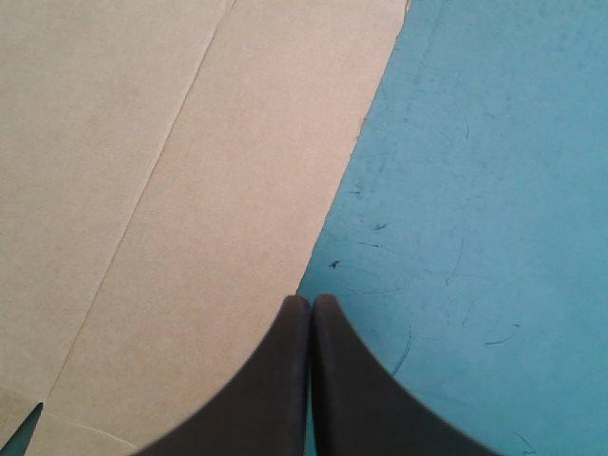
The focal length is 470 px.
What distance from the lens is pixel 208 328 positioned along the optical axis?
0.246 m

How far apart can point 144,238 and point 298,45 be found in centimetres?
13.8

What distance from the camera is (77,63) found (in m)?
0.261

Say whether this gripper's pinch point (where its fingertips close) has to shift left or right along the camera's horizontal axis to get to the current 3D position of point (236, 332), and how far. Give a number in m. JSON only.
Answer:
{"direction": "left", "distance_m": 0.036}

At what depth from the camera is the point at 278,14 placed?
270mm

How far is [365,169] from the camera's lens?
0.859ft

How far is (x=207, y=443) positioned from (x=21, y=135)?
9.79 inches

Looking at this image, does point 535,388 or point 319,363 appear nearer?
point 319,363

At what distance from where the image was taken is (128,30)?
265 mm

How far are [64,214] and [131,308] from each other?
6.2 cm

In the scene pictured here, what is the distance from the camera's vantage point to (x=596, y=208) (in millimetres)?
261

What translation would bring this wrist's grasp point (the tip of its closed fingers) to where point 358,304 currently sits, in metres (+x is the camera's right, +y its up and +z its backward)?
(0.029, -0.021, -0.132)

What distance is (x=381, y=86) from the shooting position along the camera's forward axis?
0.266 meters

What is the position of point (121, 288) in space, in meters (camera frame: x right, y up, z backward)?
(-0.095, -0.043, -0.247)

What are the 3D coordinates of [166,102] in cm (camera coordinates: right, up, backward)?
(-7.5, 5.7, -26.0)

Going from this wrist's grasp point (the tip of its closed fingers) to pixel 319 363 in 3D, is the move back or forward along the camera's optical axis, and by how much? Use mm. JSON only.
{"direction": "back", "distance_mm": 31}

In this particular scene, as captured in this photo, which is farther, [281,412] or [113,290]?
[113,290]

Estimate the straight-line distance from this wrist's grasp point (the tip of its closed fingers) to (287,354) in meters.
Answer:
0.034

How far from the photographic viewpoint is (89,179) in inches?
9.96

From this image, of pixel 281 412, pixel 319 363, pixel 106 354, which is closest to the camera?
pixel 281 412

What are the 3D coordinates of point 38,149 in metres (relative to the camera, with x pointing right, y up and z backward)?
(-0.142, 0.030, -0.254)

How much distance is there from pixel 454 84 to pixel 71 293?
0.237m

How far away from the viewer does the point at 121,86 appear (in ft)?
0.854

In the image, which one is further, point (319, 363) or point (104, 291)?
point (104, 291)

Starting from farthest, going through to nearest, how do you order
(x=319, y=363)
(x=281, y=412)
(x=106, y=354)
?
(x=106, y=354) → (x=319, y=363) → (x=281, y=412)

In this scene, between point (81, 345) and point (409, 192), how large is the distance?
0.191 metres

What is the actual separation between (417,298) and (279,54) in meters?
0.156
